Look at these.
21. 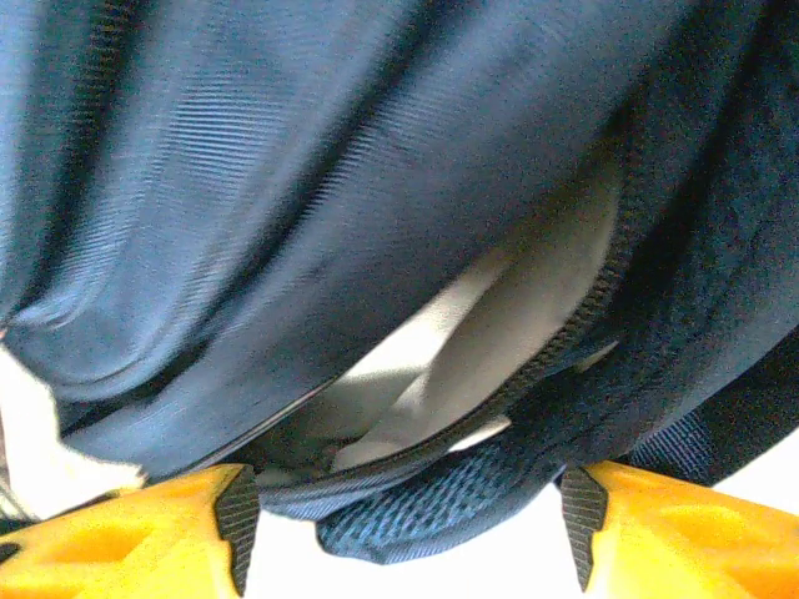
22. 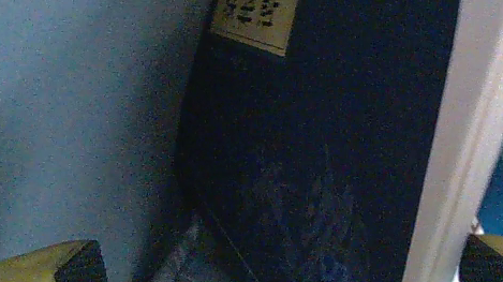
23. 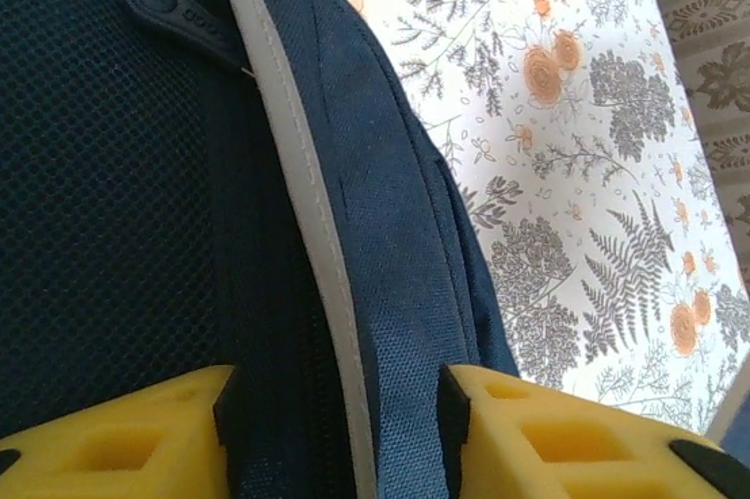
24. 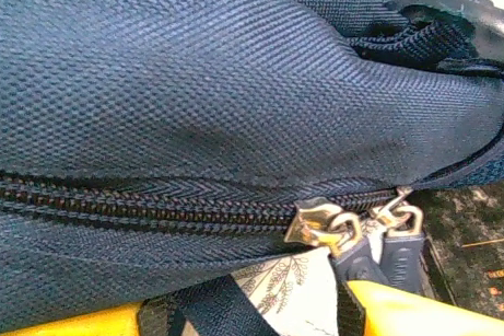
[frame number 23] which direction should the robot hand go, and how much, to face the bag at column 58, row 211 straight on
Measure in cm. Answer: 4.5cm left; 3.4cm up
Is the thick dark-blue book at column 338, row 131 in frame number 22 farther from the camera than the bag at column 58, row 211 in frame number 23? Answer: yes
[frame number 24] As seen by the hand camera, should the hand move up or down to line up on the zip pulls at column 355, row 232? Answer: up
